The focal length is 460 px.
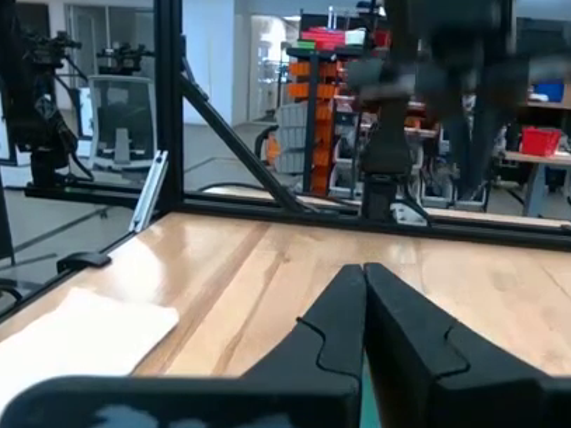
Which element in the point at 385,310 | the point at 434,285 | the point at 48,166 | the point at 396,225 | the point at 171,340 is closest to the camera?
the point at 385,310

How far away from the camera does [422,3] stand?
0.270 metres

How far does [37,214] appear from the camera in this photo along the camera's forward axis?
308.2 centimetres

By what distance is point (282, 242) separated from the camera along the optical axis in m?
0.694

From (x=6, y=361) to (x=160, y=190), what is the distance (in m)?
0.429

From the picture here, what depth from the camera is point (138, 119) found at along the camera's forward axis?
10.170ft

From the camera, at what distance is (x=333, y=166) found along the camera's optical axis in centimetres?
273.3

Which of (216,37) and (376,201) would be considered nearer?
(376,201)

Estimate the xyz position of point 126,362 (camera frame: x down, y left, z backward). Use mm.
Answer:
(125, 133, -396)

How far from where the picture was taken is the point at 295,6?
471.4 cm

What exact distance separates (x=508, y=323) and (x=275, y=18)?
4.837m

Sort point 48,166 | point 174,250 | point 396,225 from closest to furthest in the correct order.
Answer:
point 174,250 → point 396,225 → point 48,166

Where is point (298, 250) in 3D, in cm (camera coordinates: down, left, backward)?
(5.3, -2.0, -66.5)

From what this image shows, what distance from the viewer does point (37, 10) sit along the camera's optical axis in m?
4.632

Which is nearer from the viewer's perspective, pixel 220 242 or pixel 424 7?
pixel 424 7

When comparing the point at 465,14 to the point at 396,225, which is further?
the point at 396,225

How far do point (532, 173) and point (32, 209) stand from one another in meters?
3.219

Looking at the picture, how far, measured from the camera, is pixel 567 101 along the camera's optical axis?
339.0 centimetres

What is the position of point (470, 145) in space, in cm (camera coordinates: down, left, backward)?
(-4.8, -12.9, -30.6)

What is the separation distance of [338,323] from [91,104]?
3621 mm

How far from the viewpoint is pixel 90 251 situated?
0.622 meters

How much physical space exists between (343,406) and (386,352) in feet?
0.153
